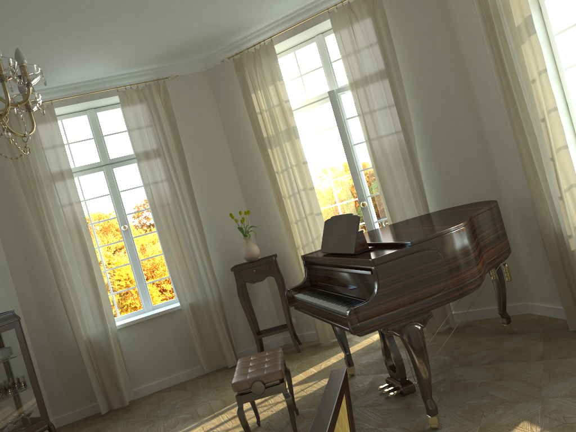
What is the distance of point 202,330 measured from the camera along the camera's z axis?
19.0 ft

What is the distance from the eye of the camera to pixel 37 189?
5.38 metres

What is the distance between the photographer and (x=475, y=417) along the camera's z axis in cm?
316

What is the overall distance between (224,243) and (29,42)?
290 cm

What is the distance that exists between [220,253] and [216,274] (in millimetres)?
247

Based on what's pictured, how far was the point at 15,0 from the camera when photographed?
364 cm

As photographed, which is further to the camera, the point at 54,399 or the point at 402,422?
the point at 54,399

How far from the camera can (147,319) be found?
5686 millimetres

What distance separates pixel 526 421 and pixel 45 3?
439 cm

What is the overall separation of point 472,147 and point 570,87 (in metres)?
0.98

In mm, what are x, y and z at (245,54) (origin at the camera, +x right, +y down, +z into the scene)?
(-474, -1800, 5572)

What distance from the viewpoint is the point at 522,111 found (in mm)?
3959

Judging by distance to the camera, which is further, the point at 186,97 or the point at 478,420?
the point at 186,97

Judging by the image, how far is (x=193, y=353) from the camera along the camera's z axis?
5.84 meters

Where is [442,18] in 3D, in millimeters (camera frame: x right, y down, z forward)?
(1475, -1882, 4748)

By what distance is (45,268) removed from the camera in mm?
5483

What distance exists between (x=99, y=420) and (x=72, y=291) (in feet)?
4.56

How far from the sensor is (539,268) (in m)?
4.50

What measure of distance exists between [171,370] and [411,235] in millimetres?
3620

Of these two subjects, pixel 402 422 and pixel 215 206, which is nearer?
pixel 402 422

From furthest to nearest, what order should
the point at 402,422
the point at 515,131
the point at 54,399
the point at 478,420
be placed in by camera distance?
the point at 54,399 → the point at 515,131 → the point at 402,422 → the point at 478,420

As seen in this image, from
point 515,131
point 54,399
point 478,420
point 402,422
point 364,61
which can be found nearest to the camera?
point 478,420

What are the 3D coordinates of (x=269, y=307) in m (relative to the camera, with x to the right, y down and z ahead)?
(-0.22, 1.13, 6.12)
